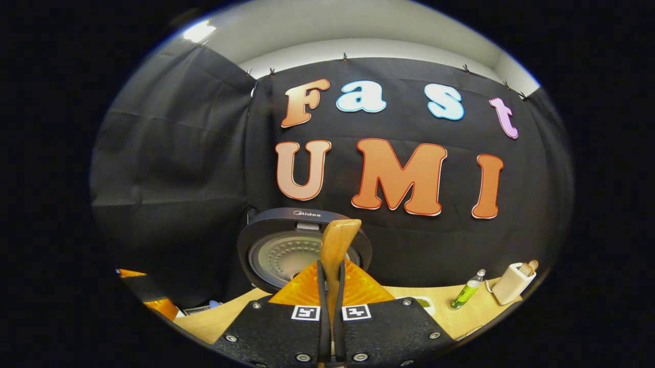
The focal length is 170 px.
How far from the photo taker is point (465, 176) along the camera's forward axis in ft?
1.583

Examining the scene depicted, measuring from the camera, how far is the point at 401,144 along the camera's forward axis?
57.4 centimetres

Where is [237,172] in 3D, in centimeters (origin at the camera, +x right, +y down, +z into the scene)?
(-52.2, -9.7, 81.8)

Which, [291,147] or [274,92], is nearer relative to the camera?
[291,147]

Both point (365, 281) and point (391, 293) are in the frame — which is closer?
point (365, 281)

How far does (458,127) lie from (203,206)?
1.215 metres

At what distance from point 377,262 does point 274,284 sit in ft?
1.577

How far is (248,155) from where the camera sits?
0.861 meters

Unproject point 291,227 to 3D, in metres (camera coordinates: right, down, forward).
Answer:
(-0.047, 0.057, 0.195)

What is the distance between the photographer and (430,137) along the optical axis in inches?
21.03

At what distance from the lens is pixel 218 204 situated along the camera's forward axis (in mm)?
681

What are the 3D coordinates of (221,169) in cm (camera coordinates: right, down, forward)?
(-56.4, -10.4, 71.0)

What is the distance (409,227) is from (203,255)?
95.9 cm

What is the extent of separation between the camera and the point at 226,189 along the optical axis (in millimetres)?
739

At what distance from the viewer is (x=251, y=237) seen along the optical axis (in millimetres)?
197

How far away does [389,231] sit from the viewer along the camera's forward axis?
0.589m

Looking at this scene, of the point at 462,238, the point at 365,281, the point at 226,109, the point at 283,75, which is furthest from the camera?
the point at 283,75

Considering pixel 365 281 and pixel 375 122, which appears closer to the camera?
pixel 365 281

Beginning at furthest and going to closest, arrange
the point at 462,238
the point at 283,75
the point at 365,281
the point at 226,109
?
1. the point at 283,75
2. the point at 226,109
3. the point at 462,238
4. the point at 365,281

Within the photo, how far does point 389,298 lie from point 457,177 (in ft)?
2.101

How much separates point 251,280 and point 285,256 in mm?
112

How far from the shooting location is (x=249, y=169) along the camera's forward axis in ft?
2.824

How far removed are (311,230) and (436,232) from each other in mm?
570
